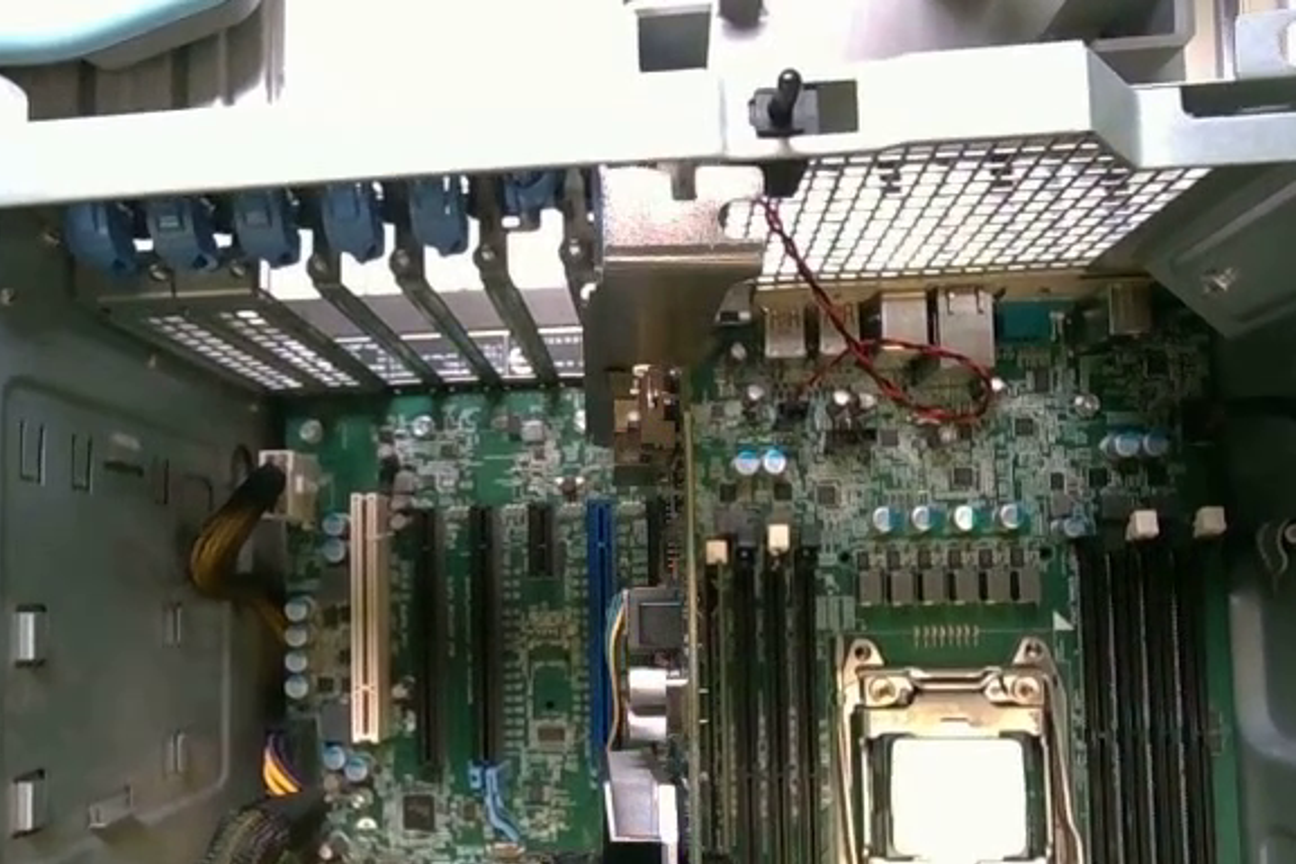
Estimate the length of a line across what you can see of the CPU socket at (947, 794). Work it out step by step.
Real size ≈ 7.4 cm
Edges: (842, 796), (1072, 793)
Size in the image = sqrt((1072 - 842)^2 + (796 - 793)^2) = 230 px
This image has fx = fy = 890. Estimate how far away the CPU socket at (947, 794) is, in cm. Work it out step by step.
Depth = focal length * real size / size in the image = 890 * 7.4 / 230 = 28.6 cm
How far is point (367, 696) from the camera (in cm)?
30.5
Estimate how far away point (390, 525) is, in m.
0.311
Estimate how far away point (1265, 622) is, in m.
0.278
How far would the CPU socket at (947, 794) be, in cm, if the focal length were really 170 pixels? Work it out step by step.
Depth = focal length * real size / size in the image = 170 * 7.4 / 230 = 5.5 cm
